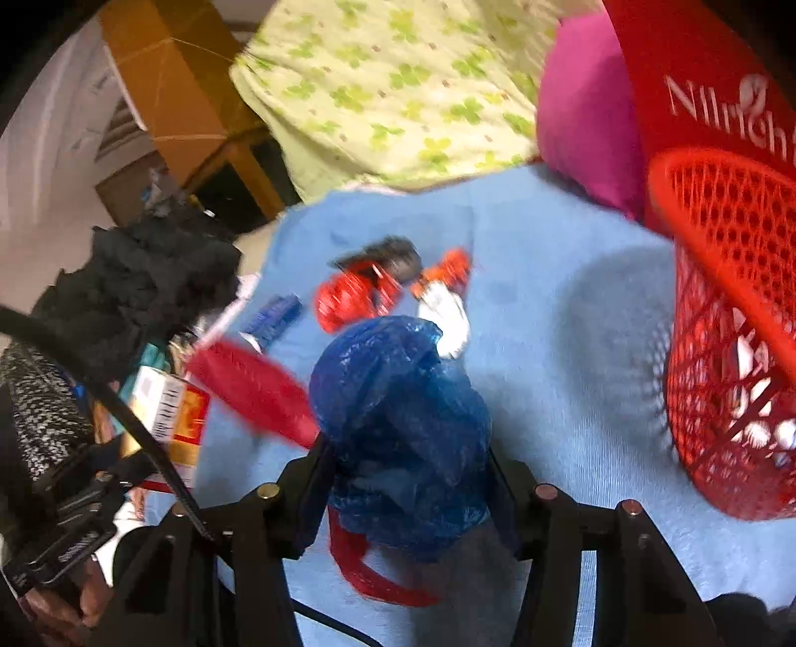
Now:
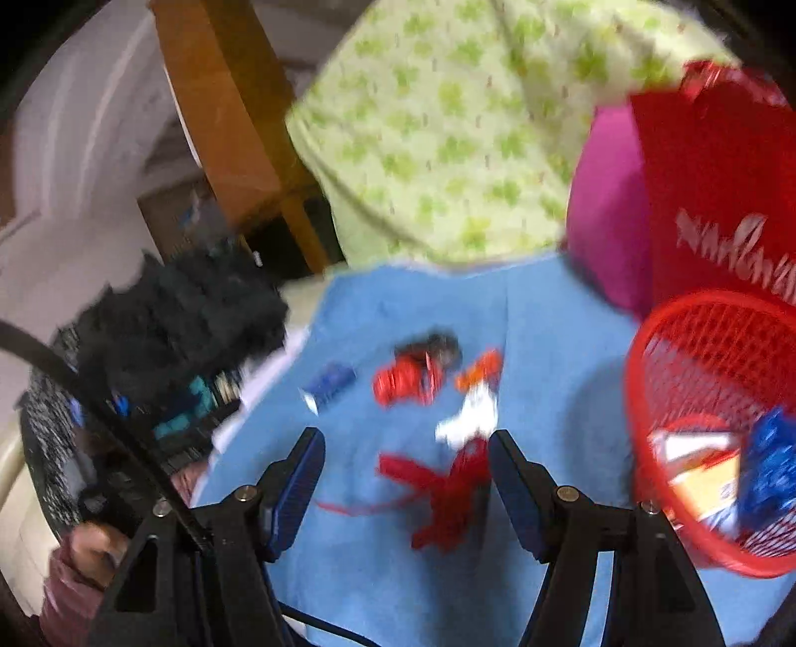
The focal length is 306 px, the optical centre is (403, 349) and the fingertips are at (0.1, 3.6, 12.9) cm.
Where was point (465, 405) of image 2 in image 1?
[422, 309]
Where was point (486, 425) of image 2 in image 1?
[454, 329]
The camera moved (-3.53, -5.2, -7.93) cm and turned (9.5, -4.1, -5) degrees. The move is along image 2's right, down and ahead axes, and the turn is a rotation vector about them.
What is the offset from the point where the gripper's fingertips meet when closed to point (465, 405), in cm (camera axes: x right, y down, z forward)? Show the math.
Match in image 1: (422, 309)
Lens distortion: small
Corrected for the turn = (422, 309) rotated by (-9.5, 4.1, 5) degrees = (445, 363)
Shift in y = 363 - 405 = -42 px
Pixels from centre = 363 - 349 = 14 px
Depth = (focal length * move down - pixels from centre * move ahead) / shift = (306 * (-5.2) - 14 * (-7.93)) / (-42) = (-1591.2 - (-111.02)) / (-42) = -1480.18 / (-42) = 35.2 cm
Right of the camera ≈ 7.4 cm
Down from the camera ≈ 6.6 cm
Offset = (right, down, depth) - fingertips = (7.4, 6.6, 35.2) - (0.1, 3.6, 12.9) = (7.3, 3.0, 22.3) cm
Would the fingertips close on that exact spot? no
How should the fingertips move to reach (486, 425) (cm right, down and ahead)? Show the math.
Match in image 1: (454, 329)
Lens distortion: too large to triangulate
Estimated depth ≈ 31.4 cm
Right of the camera ≈ 9.0 cm
Down from the camera ≈ 8.2 cm
Offset = (right, down, depth) - fingertips = (9.0, 8.2, 31.4) - (0.1, 3.6, 12.9) = (8.9, 4.6, 18.5) cm
Would the fingertips close on that exact spot? no
